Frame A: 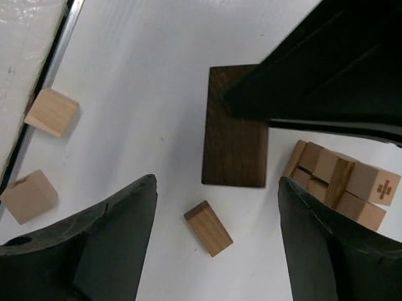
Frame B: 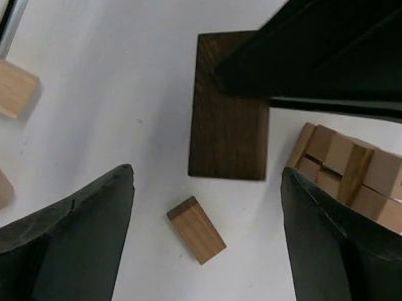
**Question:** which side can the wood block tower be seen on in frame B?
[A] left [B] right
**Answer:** B

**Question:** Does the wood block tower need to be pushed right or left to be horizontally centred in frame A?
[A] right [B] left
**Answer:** B

